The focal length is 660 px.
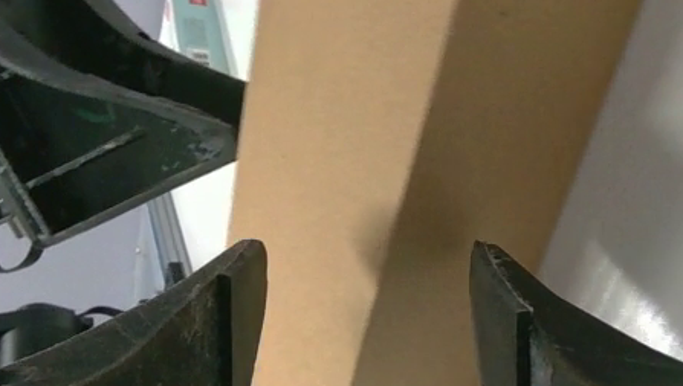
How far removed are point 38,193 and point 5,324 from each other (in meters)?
0.276

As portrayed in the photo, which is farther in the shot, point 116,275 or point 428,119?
point 116,275

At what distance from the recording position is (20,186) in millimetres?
247

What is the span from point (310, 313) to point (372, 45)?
0.074 meters

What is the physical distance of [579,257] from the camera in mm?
160

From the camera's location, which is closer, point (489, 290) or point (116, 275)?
point (489, 290)

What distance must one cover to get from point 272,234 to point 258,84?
0.152 feet

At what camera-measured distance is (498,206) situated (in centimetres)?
15.4

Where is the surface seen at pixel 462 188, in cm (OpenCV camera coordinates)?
(2.7, -0.1, 14.7)

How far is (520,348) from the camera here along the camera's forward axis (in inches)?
3.43

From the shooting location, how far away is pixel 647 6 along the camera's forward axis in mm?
140

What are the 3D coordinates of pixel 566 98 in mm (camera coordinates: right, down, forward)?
(51, -21, 146)

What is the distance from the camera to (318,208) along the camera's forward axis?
0.174 metres

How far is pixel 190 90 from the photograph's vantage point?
297mm

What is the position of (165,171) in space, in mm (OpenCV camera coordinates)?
(-64, -8, 247)

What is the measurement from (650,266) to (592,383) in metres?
0.086

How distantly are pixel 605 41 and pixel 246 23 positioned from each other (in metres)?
0.318

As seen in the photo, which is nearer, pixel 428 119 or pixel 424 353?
pixel 428 119

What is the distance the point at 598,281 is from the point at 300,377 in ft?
0.278

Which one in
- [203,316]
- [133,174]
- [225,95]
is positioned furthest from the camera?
[225,95]

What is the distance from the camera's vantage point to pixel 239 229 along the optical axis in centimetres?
22.3

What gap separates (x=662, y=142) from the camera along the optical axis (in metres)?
0.137

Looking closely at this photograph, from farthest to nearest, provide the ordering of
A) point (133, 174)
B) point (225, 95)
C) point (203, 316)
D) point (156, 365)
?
point (225, 95), point (133, 174), point (203, 316), point (156, 365)
